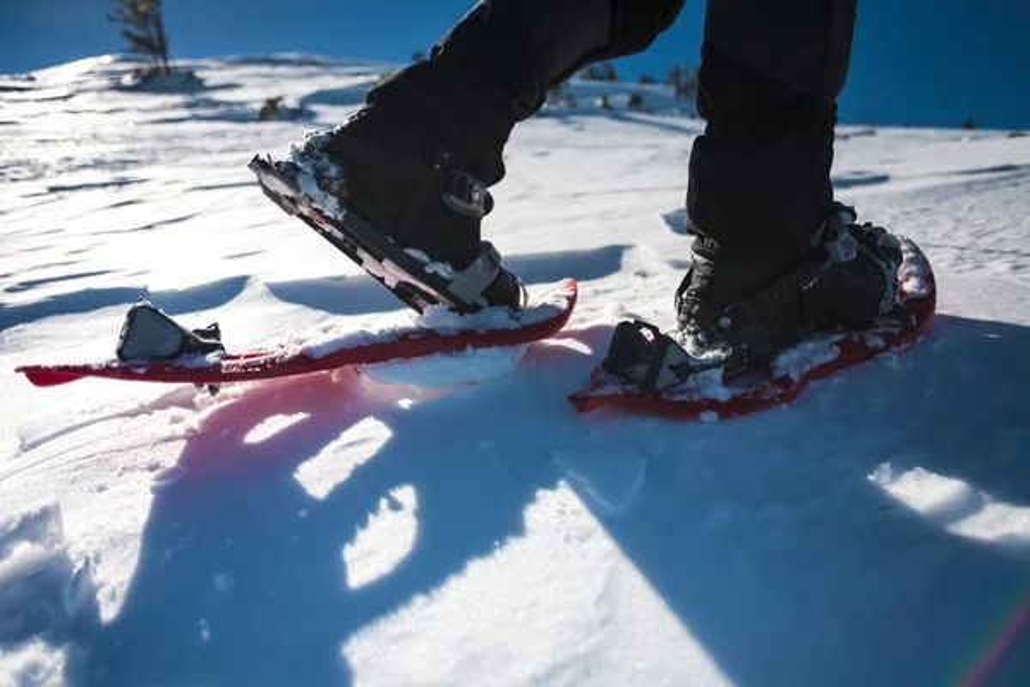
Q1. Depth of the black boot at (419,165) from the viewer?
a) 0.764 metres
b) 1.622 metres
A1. a) 0.764 metres

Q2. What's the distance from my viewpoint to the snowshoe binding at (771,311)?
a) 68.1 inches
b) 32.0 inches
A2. b) 32.0 inches

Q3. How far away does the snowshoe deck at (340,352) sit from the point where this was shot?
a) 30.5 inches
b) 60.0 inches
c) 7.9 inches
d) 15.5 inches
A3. a) 30.5 inches

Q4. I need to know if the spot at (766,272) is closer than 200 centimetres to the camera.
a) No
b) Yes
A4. b) Yes

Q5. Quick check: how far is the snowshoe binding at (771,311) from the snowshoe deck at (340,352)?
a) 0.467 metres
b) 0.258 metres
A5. a) 0.467 metres

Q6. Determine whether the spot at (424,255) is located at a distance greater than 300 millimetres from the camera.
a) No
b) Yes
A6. b) Yes

